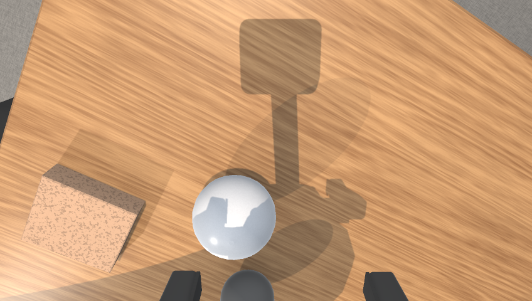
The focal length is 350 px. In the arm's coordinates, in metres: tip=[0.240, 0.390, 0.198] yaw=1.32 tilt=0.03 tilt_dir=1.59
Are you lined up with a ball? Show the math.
Ball: pixel (234, 217)
Going straight down, the gripper lands at: (271, 149)
Offset right in the picture ≈ -0.024 m
Offset up in the picture ≈ -0.023 m
Picture right, in the arm's axes = (cos(yaw), sin(yaw)) = (cos(1.32), sin(1.32)) = (0.248, 0.969)
Picture up, in the arm's axes = (-sin(yaw), cos(yaw)) = (-0.969, 0.248)
Move = offset right × picture right + offset up × picture up = -0.024 × (0.248, 0.969) + (-0.023) × (-0.969, 0.248) = (0.016, -0.029) m
Goal = tip + move = (0.240, 0.390) + (0.016, -0.029) = (0.256, 0.361) m
Distance to move = √(0.016² + (-0.029)²) = 0.033 m
Lined up (within 0.02 m)? 0.033 ≥ 0.02, so no
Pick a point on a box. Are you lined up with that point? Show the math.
Box: pixel (81, 217)
Going straight down, the gripper lands at: (271, 149)
Offset right in the picture ≈ -0.134 m
Offset up in the picture ≈ -0.044 m
Picture right, in the arm's axes = (cos(yaw), sin(yaw)) = (cos(1.32), sin(1.32)) = (0.248, 0.969)
Picture up, in the arm's axes = (-sin(yaw), cos(yaw)) = (-0.969, 0.248)
Move = offset right × picture right + offset up × picture up = -0.134 × (0.248, 0.969) + (-0.044) × (-0.969, 0.248) = (0.009, -0.141) m
Goal = tip + move = (0.240, 0.390) + (0.009, -0.141) = (0.249, 0.249) m
Distance to move = √(0.009² + (-0.141)²) = 0.141 m
Lined up (within 0.02 m)? 0.141 ≥ 0.02, so no
